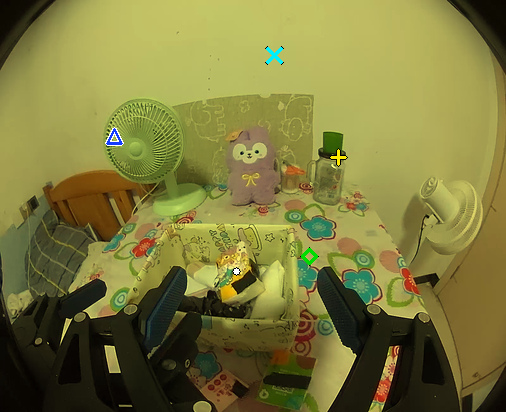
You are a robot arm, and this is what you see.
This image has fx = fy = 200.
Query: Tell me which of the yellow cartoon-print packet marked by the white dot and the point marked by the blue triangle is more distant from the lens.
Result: the point marked by the blue triangle
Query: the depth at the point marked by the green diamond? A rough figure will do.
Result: 0.35 meters
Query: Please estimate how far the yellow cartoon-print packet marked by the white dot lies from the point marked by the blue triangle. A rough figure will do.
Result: 0.41 meters
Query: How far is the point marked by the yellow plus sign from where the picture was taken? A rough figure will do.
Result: 0.42 meters
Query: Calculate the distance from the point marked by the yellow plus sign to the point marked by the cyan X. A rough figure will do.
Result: 0.34 meters
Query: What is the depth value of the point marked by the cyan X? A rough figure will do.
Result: 0.40 meters
